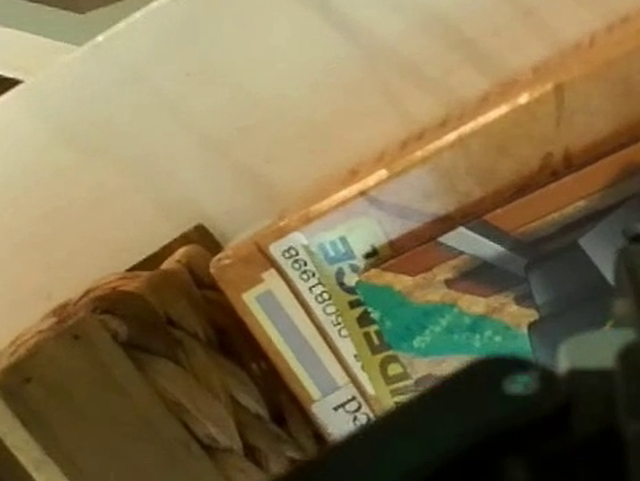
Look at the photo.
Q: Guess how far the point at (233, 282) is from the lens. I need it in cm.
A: ~34.7 centimetres
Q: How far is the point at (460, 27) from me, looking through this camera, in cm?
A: ~33.8 centimetres
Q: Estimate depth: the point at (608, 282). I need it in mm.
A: ~291 millimetres
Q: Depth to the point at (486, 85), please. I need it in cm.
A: ~34.2 centimetres
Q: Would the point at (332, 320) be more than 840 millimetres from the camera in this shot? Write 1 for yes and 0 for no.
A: 0
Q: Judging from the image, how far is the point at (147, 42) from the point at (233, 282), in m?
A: ~0.100 metres
